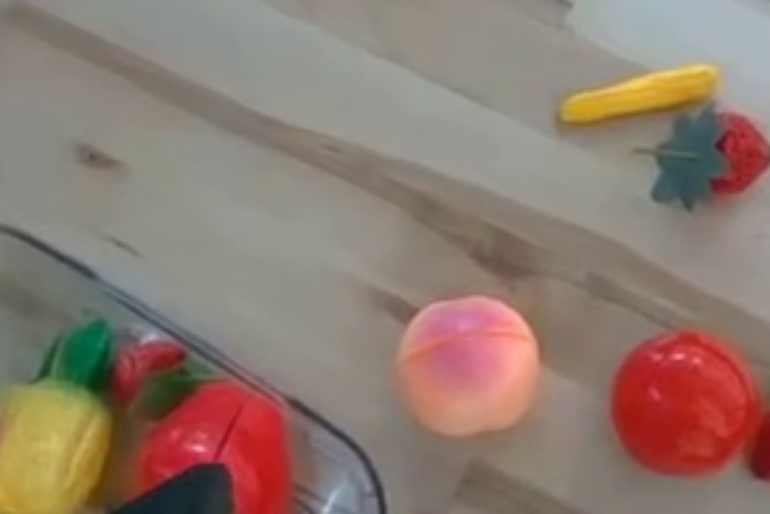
Prompt: Which edge should a side-to-side scan start from, left or right, if the red tomato at pixel (x=687, y=389) is meant to come after the peach at pixel (x=467, y=355)? Format: JSON
Response: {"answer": "left"}

Prompt: To push the red tomato at pixel (x=687, y=389) away from the peach at pixel (x=467, y=355), should I put my hand on the right or left side of the red tomato at pixel (x=687, y=389), as seen from the camera? Format: JSON
Response: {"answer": "left"}

